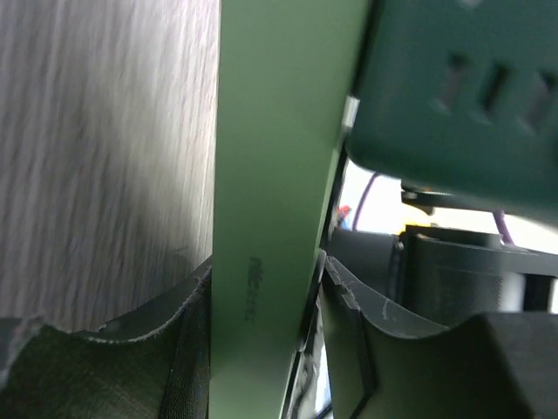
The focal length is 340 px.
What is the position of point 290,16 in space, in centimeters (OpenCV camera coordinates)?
(0.2, -3.6, 6.3)

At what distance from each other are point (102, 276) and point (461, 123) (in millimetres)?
108

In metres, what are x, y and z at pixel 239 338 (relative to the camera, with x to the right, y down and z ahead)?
(-0.013, 0.040, 0.107)

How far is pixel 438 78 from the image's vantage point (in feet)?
0.184

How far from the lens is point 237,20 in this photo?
0.212ft

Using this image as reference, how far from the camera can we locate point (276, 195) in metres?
0.084

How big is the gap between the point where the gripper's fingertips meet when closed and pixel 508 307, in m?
0.144

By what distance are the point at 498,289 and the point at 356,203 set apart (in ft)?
0.694

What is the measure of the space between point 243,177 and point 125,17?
71mm

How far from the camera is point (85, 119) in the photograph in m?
0.099

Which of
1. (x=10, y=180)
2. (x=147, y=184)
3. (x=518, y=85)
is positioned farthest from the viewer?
(x=147, y=184)

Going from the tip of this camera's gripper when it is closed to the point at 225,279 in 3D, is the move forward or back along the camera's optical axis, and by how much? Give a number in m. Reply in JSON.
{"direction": "back", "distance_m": 0.052}

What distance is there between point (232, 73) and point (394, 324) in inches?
2.36

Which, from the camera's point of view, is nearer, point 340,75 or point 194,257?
point 340,75

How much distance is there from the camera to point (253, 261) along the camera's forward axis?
0.307 ft

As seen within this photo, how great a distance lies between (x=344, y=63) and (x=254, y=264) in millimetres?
55

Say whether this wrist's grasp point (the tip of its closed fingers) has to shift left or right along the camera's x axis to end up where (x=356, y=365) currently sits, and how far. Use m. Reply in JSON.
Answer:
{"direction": "right", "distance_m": 0.018}

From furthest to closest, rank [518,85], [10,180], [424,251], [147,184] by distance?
[424,251] → [147,184] → [10,180] → [518,85]

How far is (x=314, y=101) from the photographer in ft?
0.233

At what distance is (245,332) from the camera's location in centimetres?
10.6

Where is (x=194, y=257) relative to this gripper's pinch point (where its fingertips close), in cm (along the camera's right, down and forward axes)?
(-3.4, 0.2, 0.2)

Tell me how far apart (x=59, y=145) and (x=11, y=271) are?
35 millimetres

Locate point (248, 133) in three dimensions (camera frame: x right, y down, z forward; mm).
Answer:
(-7, -17, 77)

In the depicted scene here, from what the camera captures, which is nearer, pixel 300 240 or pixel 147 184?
pixel 300 240

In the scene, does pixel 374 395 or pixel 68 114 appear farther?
pixel 68 114

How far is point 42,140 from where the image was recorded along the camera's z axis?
0.089m

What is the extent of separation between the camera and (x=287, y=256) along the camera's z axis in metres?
0.091
